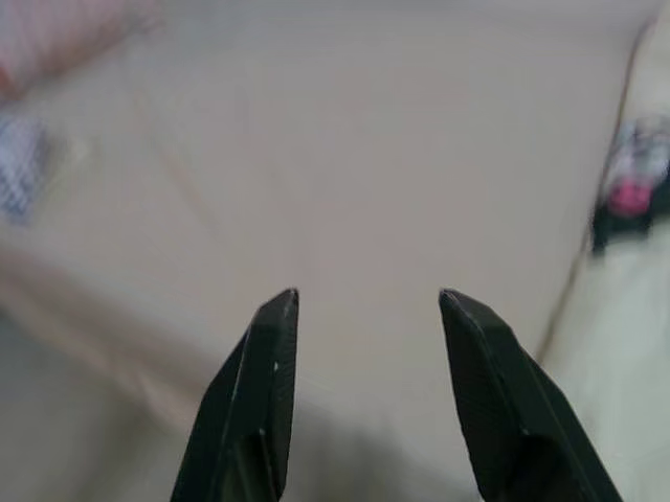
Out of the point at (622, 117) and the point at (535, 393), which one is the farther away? The point at (622, 117)
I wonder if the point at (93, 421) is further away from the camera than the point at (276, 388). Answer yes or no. Yes
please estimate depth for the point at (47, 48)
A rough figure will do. 0.76 m
